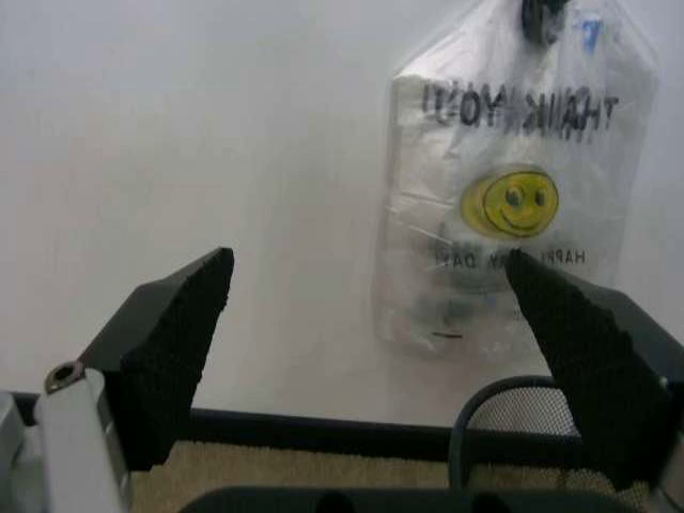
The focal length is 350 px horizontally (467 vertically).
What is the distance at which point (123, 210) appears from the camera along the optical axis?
1.606ft

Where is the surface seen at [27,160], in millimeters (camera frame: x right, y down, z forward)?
(-430, -101, 473)

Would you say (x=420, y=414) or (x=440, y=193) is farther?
(x=420, y=414)

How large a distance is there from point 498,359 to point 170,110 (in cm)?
54.3

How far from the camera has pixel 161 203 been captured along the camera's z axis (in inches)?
19.14

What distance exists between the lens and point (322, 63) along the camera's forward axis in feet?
1.43

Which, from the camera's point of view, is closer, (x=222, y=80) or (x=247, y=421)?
(x=222, y=80)

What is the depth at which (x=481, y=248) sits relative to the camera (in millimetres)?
445

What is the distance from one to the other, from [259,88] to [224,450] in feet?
1.44

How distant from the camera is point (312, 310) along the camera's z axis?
52.7cm

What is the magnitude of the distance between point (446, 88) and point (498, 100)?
0.210 feet

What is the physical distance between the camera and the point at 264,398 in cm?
57.3

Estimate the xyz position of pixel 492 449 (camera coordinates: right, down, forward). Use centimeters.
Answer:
(25.8, 24.4, 59.1)

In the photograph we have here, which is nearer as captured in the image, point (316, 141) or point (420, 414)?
point (316, 141)

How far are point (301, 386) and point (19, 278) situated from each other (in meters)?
0.45

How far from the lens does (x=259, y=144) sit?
1.517 feet

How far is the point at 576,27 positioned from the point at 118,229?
627mm

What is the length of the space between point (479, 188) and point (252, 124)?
297 millimetres

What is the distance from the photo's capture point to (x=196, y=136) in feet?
1.51

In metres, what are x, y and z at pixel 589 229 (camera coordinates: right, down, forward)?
(0.341, -0.030, 0.474)

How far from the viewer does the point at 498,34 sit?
0.40 m
